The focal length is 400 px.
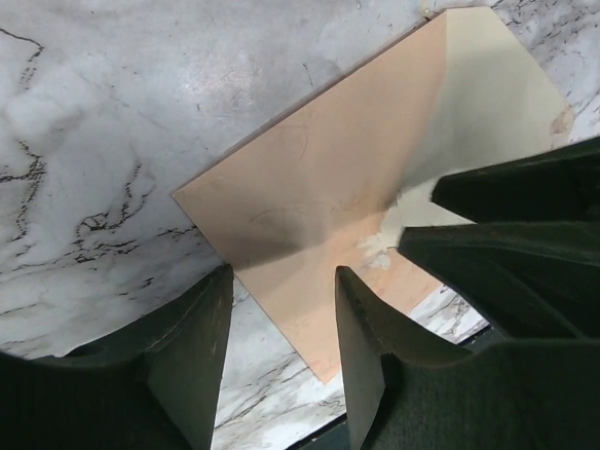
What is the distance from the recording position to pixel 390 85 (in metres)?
0.15

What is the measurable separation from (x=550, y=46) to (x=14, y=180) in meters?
0.22

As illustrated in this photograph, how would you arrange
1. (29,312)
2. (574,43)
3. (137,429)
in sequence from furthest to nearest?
(574,43) > (29,312) > (137,429)

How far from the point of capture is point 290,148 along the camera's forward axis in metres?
0.14

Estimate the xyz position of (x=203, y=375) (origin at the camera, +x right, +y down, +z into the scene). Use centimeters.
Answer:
(-2.6, 4.0, 10.8)

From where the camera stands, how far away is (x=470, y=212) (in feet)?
0.57

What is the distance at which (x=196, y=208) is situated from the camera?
128mm

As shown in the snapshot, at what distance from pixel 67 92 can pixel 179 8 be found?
0.03 m

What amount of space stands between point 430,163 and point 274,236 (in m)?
0.08

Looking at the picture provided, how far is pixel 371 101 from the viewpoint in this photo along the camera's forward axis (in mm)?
145

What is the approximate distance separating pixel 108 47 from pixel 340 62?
0.228ft

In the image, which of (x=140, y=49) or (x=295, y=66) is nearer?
(x=140, y=49)

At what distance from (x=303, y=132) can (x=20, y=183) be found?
0.271ft

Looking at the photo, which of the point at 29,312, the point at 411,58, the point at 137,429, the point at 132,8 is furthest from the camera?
the point at 411,58

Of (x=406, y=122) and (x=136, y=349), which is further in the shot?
(x=406, y=122)

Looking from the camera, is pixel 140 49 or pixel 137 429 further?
pixel 140 49

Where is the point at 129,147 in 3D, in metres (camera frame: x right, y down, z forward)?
(-0.046, -0.021, 0.109)

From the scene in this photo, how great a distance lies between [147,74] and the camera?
0.334ft

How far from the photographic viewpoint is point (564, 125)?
22.6 cm

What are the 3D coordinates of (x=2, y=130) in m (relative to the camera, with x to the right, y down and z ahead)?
(-0.069, -0.022, 0.092)

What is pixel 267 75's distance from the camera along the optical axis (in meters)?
0.12

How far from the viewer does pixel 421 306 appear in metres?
0.26

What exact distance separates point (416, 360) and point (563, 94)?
0.21 m
